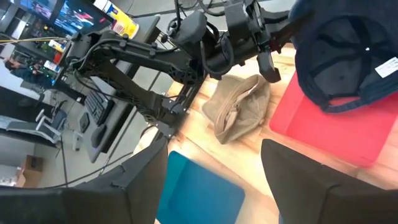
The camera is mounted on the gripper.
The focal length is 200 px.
1. Robot, how far forward along the tool axis is the bin at (x=336, y=131) from your fingertips? Reply in plain English.
27.1 centimeters in the pointing direction.
2. The bin at (x=336, y=131): left or right of the hand? Reply in plain English.
right
